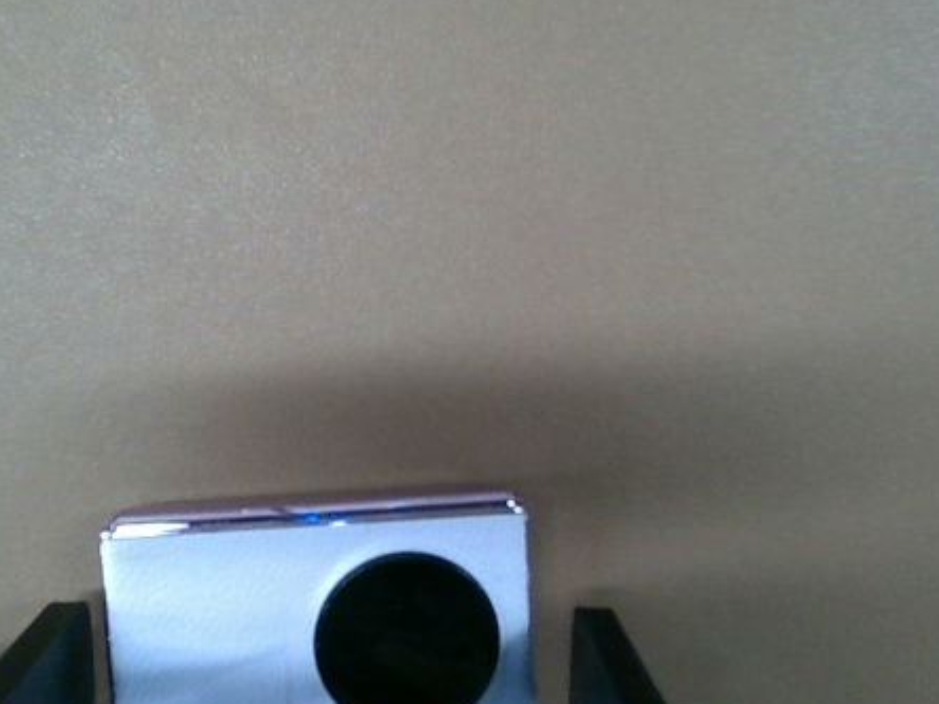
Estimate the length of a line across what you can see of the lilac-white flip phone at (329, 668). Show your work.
Physical size ≈ 7.4 cm
Edges: (110, 675), (531, 662)
Apparent size = √((531 - 110)² + (675 - 662)²) = 421 px
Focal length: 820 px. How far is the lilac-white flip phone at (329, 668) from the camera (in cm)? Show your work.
Depth = focal length × physical size / apparent size = 820 × 7.4 / 421 = 14.4 cm
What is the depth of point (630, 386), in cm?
16.0
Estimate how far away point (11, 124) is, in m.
0.15
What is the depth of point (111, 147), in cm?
15.4
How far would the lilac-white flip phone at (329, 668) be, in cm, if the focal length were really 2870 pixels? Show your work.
Depth = focal length × physical size / apparent size = 2870 × 7.4 / 421 = 50.4 cm
